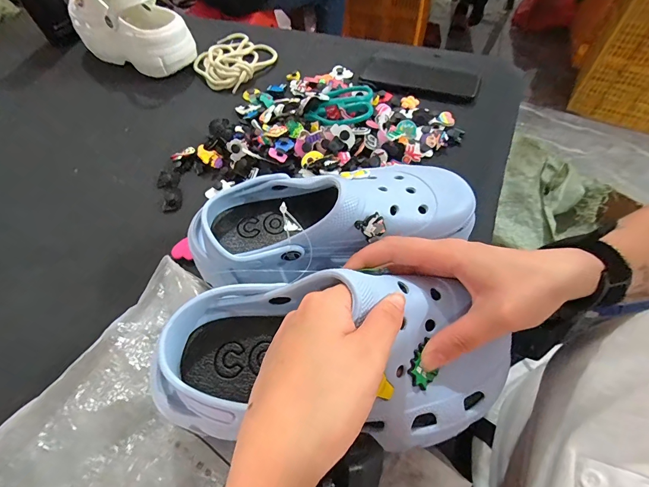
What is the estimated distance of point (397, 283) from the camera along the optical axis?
227mm

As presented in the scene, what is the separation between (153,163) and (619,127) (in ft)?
6.361

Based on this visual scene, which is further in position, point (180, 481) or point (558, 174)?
point (558, 174)

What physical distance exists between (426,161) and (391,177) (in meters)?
0.138

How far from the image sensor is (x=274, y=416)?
13.9cm

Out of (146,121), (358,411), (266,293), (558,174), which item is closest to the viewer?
(358,411)

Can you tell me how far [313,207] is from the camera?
33.3 cm

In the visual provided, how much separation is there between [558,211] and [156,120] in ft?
2.843

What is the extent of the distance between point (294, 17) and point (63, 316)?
1.492 metres

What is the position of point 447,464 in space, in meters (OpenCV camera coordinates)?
(0.090, 0.162, 0.246)

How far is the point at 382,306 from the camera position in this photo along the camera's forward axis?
0.193 meters

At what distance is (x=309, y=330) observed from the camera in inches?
6.49

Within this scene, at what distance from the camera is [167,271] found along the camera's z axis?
13.35 inches

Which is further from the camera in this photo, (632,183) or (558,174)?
(632,183)

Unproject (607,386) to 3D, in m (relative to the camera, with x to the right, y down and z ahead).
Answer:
(0.185, 0.093, 0.219)

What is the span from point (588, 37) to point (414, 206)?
240.3 centimetres

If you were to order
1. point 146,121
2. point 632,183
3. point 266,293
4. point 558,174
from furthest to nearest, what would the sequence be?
point 632,183 → point 558,174 → point 146,121 → point 266,293

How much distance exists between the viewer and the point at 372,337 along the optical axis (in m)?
0.167

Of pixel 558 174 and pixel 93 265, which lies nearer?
pixel 93 265

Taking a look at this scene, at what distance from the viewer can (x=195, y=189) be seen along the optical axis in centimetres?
41.1

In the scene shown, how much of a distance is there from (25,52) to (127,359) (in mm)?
661

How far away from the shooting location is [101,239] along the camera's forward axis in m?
0.387

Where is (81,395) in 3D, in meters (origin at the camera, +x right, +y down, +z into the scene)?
(-0.192, 0.121, 0.267)
